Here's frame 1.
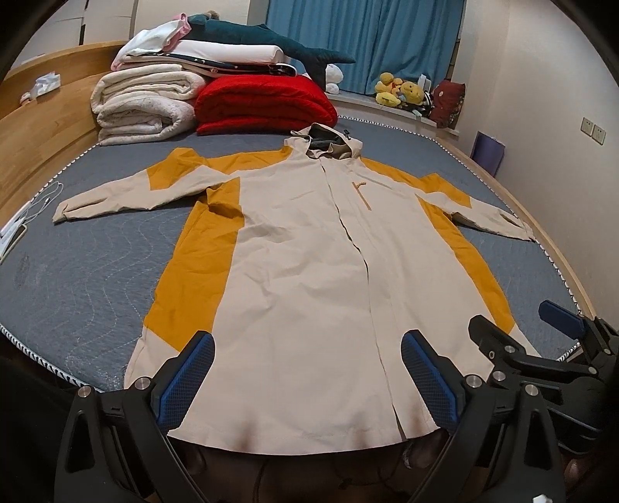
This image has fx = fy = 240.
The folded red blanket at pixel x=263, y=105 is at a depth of 73.7 cm.
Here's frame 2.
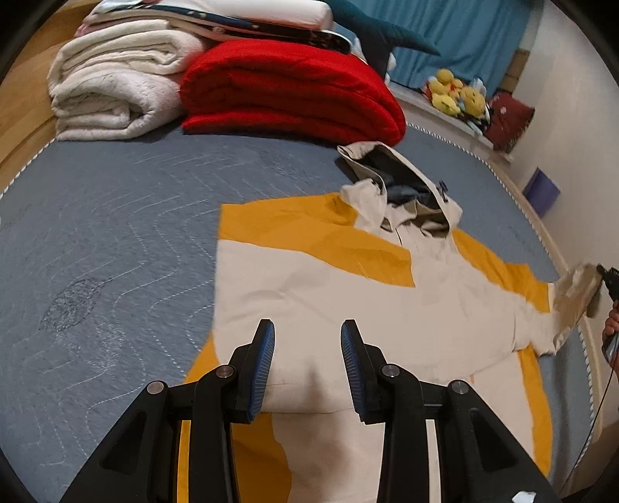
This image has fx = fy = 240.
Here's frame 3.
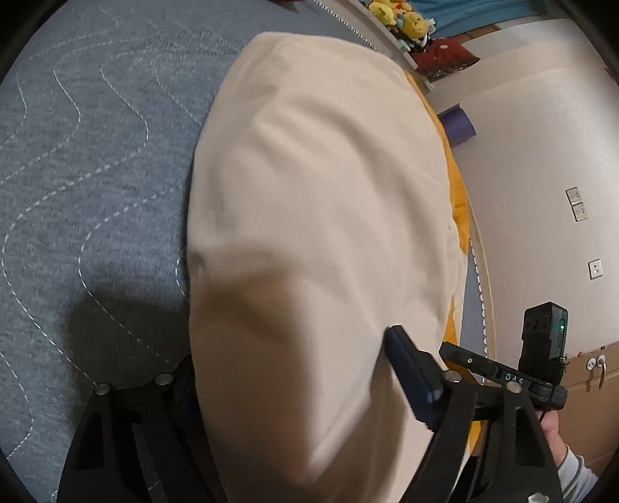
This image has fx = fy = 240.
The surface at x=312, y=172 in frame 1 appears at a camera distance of 57.3 cm.
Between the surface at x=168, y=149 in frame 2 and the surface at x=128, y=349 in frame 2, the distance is 44.1 cm.
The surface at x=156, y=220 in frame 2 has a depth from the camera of 30.6 cm.
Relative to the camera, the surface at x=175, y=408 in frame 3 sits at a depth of 6.3 cm.
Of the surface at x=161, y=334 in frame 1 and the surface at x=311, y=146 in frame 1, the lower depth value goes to the surface at x=161, y=334 in frame 1.
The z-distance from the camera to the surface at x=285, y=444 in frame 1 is 18.4 cm.
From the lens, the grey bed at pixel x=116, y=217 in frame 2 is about 28.9 cm away.
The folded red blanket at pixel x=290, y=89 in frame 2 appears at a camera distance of 40.9 cm.
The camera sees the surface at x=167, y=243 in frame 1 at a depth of 36.0 cm.
